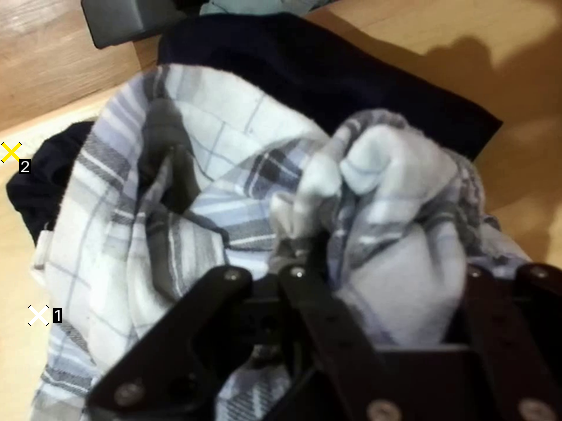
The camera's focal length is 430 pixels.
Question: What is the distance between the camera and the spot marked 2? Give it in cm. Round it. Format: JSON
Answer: {"answer_cm": 30}

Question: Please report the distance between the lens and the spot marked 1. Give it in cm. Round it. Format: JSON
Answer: {"answer_cm": 30}

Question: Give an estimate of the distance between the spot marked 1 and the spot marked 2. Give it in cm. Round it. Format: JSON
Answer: {"answer_cm": 11}

